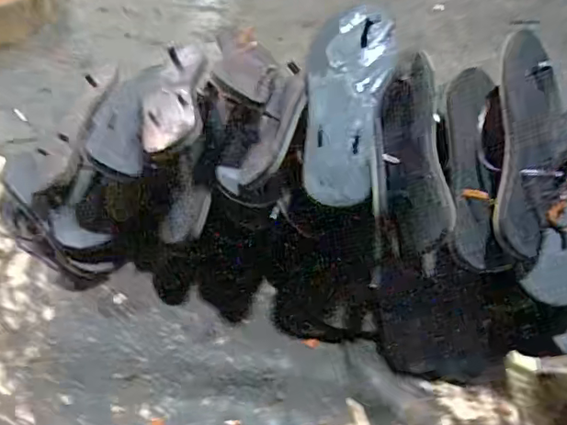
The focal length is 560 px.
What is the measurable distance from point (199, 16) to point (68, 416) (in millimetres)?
864

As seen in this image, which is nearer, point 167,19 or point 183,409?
point 183,409

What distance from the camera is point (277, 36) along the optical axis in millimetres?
1208

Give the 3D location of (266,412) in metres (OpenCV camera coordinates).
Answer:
(-0.019, 0.225, 0.628)

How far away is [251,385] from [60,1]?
87.7 centimetres

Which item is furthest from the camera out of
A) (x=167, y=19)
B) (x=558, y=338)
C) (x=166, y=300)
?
(x=167, y=19)

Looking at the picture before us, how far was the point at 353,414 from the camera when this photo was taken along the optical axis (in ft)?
2.06

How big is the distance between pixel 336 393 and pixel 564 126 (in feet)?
1.26

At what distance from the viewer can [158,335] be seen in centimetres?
65.7

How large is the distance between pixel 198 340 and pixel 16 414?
0.681ft

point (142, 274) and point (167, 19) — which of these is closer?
point (142, 274)

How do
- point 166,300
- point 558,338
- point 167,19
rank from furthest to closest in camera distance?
point 167,19 > point 166,300 > point 558,338

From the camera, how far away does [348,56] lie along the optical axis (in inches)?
24.05

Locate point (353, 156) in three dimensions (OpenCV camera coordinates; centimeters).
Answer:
(7.2, -5.8, 58.0)

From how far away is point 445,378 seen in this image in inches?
25.00

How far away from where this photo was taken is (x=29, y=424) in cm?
58.9

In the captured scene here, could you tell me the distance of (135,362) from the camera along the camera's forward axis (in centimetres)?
63.9

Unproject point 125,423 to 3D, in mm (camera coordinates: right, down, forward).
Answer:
(-171, 229, 601)

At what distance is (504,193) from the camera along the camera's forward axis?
22.49 inches

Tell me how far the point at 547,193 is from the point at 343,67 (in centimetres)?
24.7

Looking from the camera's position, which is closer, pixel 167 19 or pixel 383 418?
pixel 383 418

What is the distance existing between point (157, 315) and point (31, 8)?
71.6 centimetres

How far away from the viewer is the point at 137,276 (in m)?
0.71
